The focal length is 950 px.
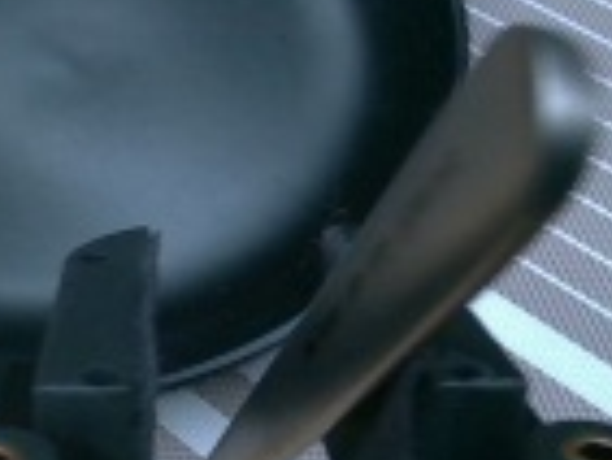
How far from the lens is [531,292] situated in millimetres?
250

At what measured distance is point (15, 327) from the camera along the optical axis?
0.717ft

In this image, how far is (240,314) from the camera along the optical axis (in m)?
0.217

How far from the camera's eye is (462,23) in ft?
0.831

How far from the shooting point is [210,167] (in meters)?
0.249

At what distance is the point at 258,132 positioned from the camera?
25.5 cm

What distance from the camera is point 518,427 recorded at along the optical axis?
0.077 m

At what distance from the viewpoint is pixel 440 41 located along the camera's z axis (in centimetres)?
25.3

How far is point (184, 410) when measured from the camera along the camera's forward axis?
22.7cm
